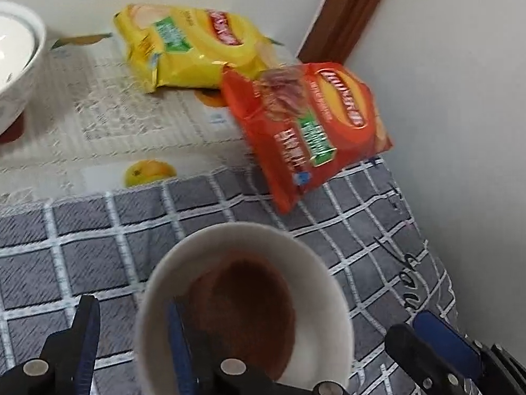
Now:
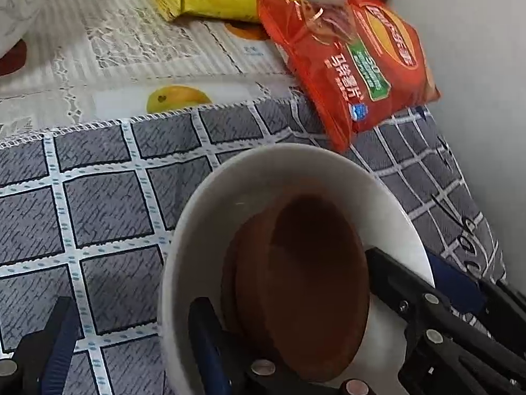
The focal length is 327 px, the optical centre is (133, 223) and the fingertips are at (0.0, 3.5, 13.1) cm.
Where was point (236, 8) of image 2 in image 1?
[205, 80]
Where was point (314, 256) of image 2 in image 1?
[249, 303]
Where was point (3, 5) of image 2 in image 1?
[10, 94]
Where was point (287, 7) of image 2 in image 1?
[246, 85]
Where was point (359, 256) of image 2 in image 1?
[287, 305]
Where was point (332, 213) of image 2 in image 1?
[264, 273]
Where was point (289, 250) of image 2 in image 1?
[231, 298]
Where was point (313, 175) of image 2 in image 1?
[251, 243]
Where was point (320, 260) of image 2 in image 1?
[254, 306]
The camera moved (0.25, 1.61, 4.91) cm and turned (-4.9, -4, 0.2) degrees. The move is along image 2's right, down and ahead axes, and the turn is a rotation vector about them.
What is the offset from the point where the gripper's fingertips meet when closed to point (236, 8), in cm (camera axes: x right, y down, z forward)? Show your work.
Match in image 1: (205, 80)
Lens distortion: too large to triangulate
Depth by eye ~ 21.0 cm
Right of the camera ~ 8.3 cm
Down from the camera ~ -17.1 cm
From the fingertips = (right, down, depth) - fingertips = (8.3, -17.1, 21.0) - (0.0, 3.5, 13.1) = (8.3, -20.6, 7.9) cm
Between the fingers? no
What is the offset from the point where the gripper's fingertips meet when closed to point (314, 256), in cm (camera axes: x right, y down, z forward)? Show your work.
Match in image 1: (249, 303)
Lens distortion: too large to triangulate
Depth by eye ~ 11.5 cm
Right of the camera ~ 7.2 cm
Down from the camera ~ 1.3 cm
From the fingertips = (right, down, depth) - fingertips = (7.2, 1.3, 11.5) - (0.0, 3.5, 13.1) = (7.2, -2.2, -1.6) cm
Between the fingers? no
